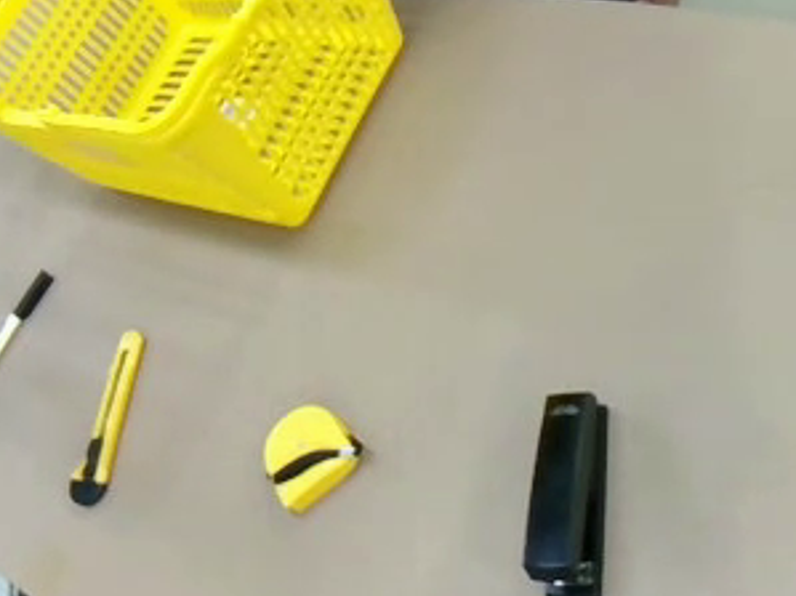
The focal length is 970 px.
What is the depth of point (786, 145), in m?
0.613
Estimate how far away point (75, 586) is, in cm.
66.6
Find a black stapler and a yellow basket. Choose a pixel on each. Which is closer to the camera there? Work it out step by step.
Black stapler: pixel (571, 480), depth ≈ 52.8 cm
Yellow basket: pixel (179, 27), depth ≈ 86.2 cm
Comparison: 52.8 < 86.2
Answer: black stapler
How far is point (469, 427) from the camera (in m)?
0.608
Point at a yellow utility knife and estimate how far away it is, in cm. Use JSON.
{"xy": [91, 480], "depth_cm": 68.5}
